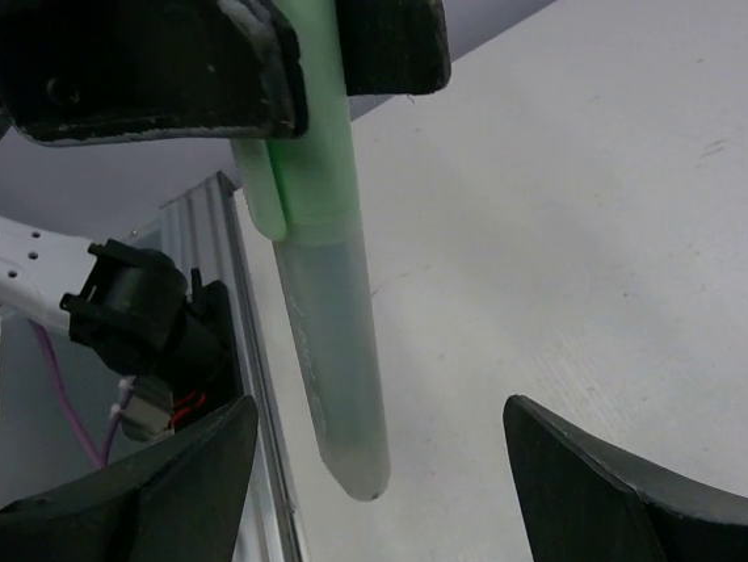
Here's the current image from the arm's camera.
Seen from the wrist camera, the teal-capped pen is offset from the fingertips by 1.2 centimetres to the left.
